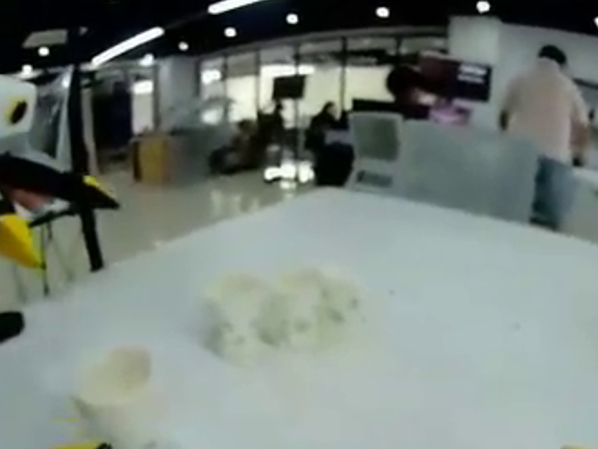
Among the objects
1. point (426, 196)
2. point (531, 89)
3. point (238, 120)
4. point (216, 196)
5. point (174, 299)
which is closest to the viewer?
point (174, 299)

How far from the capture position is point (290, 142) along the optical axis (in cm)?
595.6

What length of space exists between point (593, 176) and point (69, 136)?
10.235 ft

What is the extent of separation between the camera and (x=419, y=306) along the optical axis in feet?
1.780

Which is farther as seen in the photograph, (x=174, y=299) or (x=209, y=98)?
(x=209, y=98)

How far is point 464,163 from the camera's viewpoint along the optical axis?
1071 mm

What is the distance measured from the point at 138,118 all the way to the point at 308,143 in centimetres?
293.8

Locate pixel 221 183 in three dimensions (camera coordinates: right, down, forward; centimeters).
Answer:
(-113.1, -61.6, 560.0)

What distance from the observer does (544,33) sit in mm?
3789

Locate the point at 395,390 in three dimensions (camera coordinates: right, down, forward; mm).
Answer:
(102, 174, 371)

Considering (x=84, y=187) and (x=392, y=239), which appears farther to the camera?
(x=392, y=239)

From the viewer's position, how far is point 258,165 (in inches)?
237.85

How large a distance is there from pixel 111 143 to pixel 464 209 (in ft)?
19.888

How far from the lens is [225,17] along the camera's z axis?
5651 mm

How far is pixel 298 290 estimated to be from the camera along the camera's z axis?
0.437 metres

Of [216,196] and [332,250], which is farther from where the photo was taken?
[216,196]

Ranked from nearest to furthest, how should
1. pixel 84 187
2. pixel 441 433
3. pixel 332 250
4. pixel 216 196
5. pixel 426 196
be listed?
pixel 441 433 → pixel 84 187 → pixel 332 250 → pixel 426 196 → pixel 216 196

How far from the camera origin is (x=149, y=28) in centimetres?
533.9

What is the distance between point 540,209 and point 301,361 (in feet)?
7.134

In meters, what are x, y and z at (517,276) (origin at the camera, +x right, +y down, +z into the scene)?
(0.414, 0.087, 0.645)

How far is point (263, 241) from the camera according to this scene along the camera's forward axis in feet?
2.687

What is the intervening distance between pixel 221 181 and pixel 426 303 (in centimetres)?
534.2

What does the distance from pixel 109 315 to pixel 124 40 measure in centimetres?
651.5
